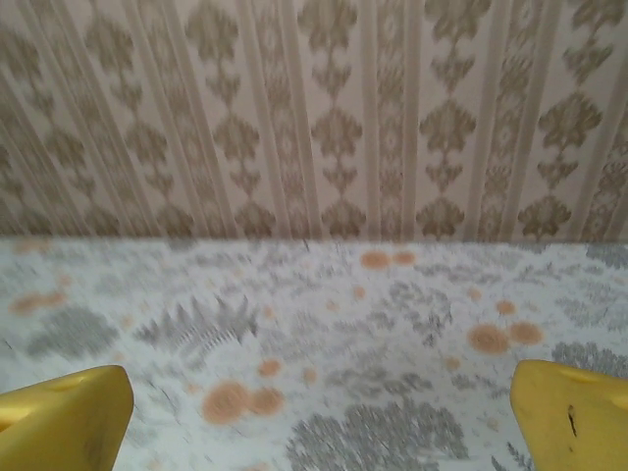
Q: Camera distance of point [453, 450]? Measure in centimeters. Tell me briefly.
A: The estimated depth of point [453, 450] from the camera is 32.1 cm.
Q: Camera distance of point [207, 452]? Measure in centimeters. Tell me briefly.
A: The estimated depth of point [207, 452] from the camera is 34.2 cm.
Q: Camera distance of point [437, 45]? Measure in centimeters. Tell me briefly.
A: The estimated depth of point [437, 45] from the camera is 43.1 cm.
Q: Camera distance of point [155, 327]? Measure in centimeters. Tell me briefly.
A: The estimated depth of point [155, 327] from the camera is 47.6 cm.
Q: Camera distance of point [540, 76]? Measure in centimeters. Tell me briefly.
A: The estimated depth of point [540, 76] from the camera is 43.4 cm.
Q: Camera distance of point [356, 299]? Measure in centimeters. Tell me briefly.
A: The estimated depth of point [356, 299] from the camera is 47.6 cm.
